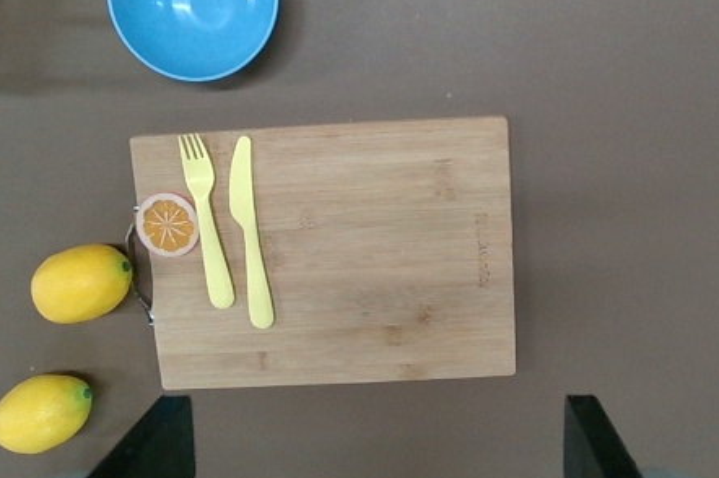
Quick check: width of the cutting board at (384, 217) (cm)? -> About 32.4 centimetres
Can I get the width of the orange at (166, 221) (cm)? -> About 5.3 centimetres
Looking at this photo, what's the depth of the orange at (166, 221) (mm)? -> About 557 millimetres
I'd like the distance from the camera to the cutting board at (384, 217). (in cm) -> About 55.7 centimetres
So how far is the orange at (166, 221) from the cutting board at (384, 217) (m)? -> About 0.193 metres
